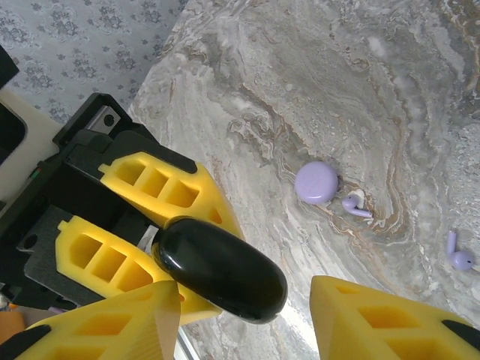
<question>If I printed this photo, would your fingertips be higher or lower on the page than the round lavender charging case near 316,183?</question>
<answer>lower</answer>
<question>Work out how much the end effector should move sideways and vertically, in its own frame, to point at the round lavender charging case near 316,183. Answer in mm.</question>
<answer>83 right; 70 down</answer>
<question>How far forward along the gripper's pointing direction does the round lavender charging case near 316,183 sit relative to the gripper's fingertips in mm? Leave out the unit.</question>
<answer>223</answer>
